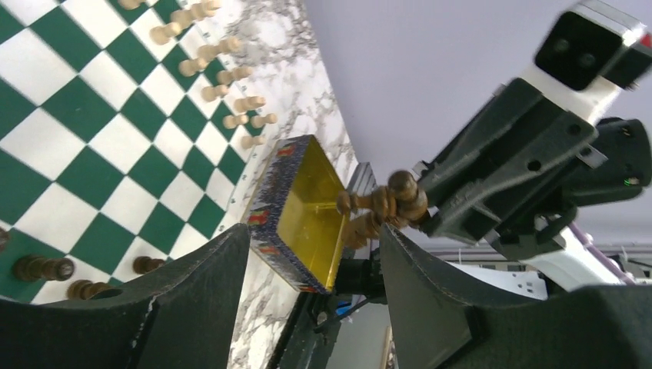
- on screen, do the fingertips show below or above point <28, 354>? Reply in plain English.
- In the shot, the fingertips are above point <28, 354>.
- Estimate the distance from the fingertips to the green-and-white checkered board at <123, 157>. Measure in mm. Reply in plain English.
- I estimate 214 mm.
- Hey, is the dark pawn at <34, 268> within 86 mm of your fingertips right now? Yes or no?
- No.
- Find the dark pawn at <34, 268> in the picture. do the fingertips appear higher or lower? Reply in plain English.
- The fingertips are higher in the picture.
